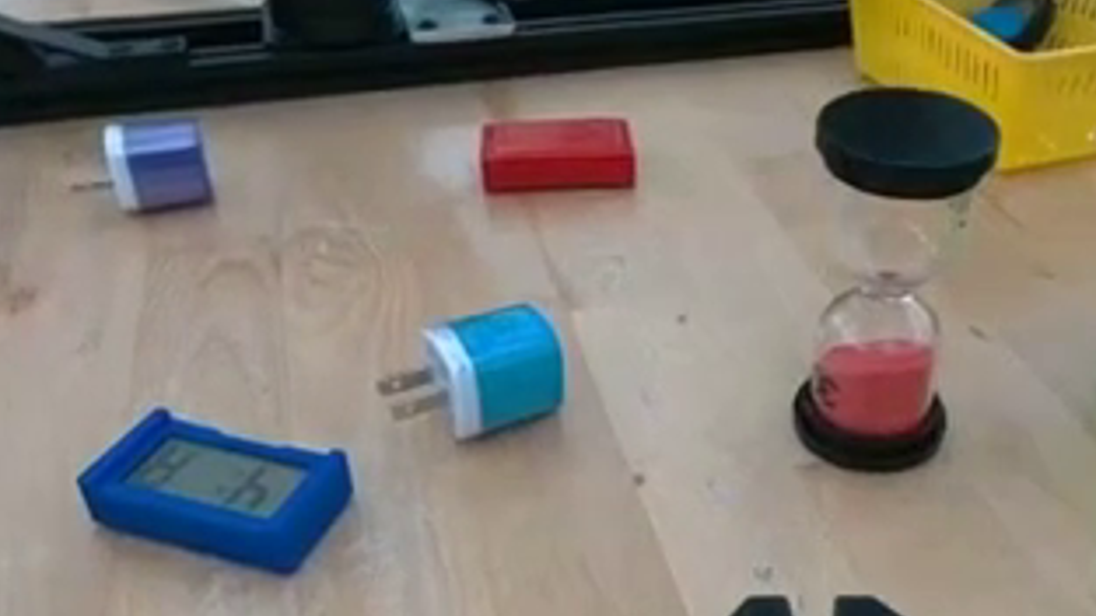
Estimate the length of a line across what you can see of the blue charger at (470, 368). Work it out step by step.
Actual span ≈ 3.3 cm
Opposite edges: (459, 321), (487, 433)
Span in the image = √((487 - 459)² + (433 - 321)²) = 115 px
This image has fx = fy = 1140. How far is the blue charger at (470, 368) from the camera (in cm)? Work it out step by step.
Distance from the camera = focal length · actual span / span in the image = 1140 · 3.3 / 115 = 32.7 cm
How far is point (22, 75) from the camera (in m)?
0.488
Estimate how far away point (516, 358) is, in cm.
32.9
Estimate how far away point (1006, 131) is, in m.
0.472
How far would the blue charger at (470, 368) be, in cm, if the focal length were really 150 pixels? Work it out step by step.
Distance from the camera = focal length · actual span / span in the image = 150 · 3.3 / 115 = 4.3 cm
